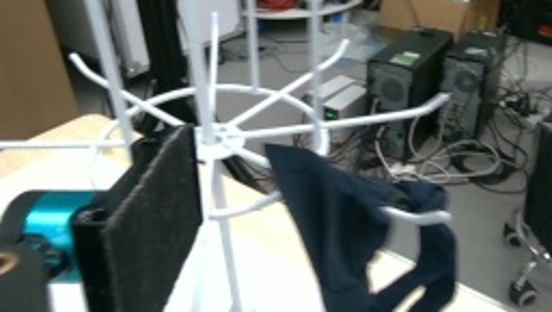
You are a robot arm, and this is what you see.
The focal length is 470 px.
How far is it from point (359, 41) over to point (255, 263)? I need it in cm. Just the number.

229.7

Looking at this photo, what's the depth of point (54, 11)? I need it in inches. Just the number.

86.8

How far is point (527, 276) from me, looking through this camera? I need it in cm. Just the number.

110.7

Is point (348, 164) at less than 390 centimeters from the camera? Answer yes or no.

yes

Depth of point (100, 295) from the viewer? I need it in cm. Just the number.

7.6

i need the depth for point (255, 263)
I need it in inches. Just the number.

16.3

